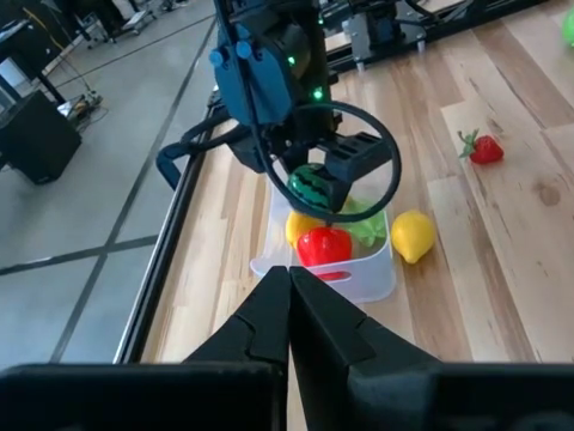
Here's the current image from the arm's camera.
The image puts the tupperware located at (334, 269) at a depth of 37 centimetres.
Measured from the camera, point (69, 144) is 296 centimetres away.
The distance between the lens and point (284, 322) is 7 centimetres.
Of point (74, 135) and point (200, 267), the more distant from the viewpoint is point (74, 135).
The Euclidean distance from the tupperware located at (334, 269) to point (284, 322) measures 30 centimetres.
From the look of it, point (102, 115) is 336 centimetres from the camera.
